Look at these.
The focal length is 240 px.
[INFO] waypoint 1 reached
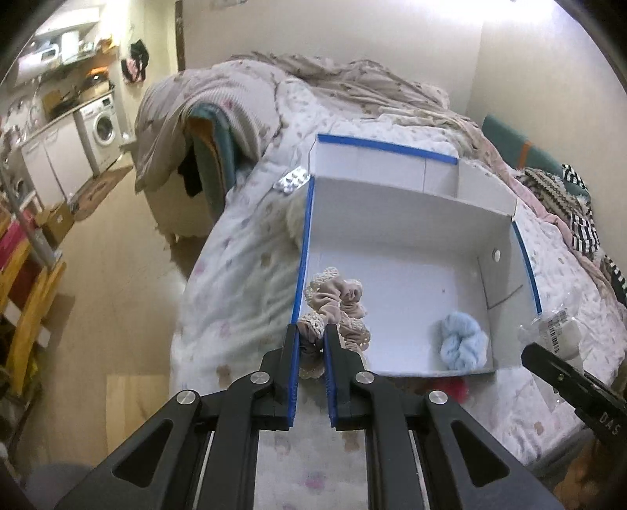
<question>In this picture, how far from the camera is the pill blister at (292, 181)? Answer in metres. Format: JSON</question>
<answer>{"value_m": 0.56}</answer>
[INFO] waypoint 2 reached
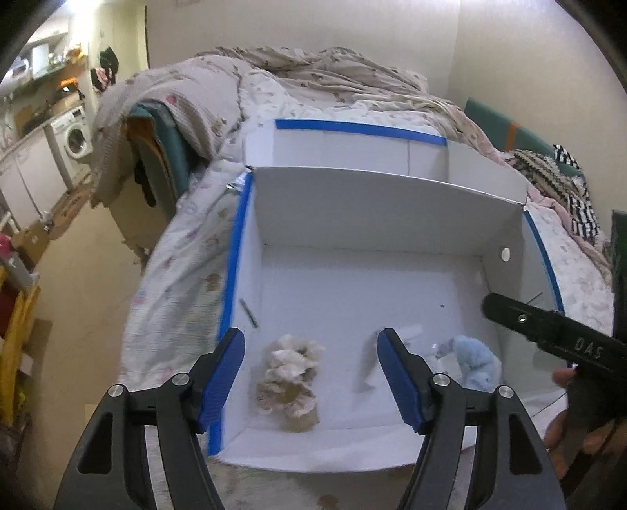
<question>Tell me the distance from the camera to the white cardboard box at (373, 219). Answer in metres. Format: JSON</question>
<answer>{"value_m": 0.26}</answer>
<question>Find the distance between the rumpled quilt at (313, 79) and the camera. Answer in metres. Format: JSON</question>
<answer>{"value_m": 1.02}</answer>
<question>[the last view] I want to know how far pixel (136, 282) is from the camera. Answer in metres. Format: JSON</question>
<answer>{"value_m": 0.86}</answer>
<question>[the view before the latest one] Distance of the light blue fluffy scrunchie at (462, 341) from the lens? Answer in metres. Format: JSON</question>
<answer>{"value_m": 0.27}</answer>
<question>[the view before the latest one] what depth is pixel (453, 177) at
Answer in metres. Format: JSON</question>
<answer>{"value_m": 0.47}</answer>
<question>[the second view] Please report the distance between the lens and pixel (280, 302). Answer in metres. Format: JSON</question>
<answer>{"value_m": 0.27}</answer>
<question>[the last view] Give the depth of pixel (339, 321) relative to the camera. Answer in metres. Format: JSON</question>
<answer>{"value_m": 0.26}</answer>
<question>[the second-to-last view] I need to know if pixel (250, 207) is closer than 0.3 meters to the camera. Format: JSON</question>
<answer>{"value": false}</answer>
